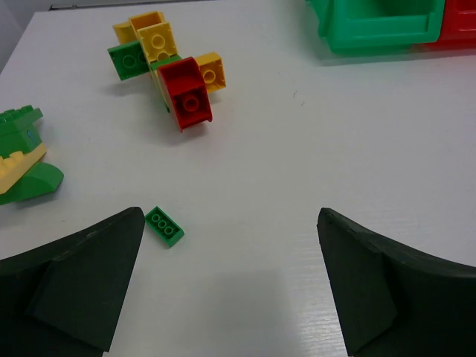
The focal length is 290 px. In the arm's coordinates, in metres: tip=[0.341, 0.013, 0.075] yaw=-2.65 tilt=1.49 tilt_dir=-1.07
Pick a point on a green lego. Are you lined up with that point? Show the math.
Green lego: at (171, 233)
Spot straight below the gripper: (235, 265)
Gap right in the image ≈ -0.050 m
Gap up in the image ≈ 0.023 m
Image right, in the arm's axes = (cos(yaw), sin(yaw)) = (cos(-2.65), sin(-2.65)) = (-0.882, -0.472)
Image up, in the arm's axes = (-sin(yaw), cos(yaw)) = (0.472, -0.882)
Move = gap right * image right + gap up * image up = -0.050 * (-0.882, -0.472) + 0.023 * (0.472, -0.882) = (0.055, 0.003) m
Target = tip + move = (0.341, 0.013) + (0.055, 0.003) = (0.396, 0.016) m
Length of the move = sqrt(0.055^2 + 0.003^2) = 0.055 m
Lined up (within 0.02 m)? 0.055 >= 0.02, so no
